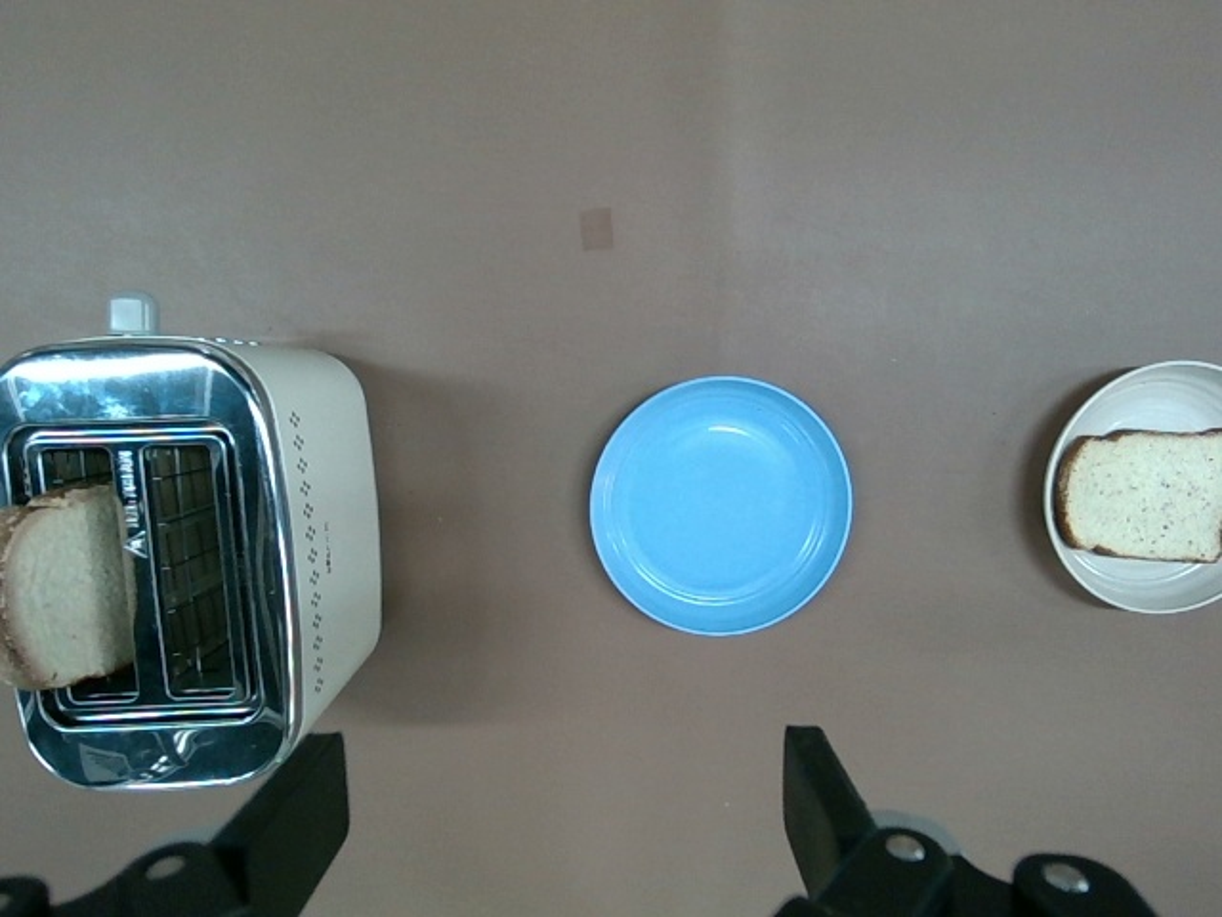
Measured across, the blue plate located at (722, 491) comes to 7.8 inches.
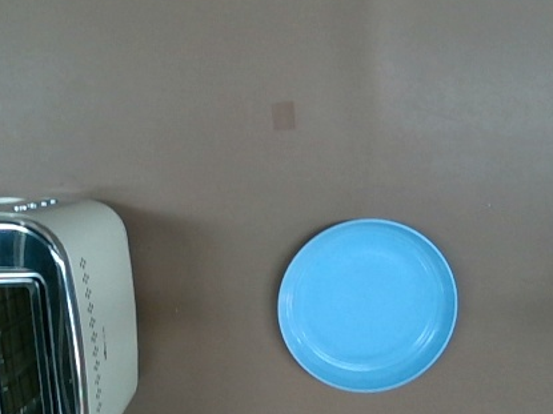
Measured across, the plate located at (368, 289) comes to 7.8 inches.
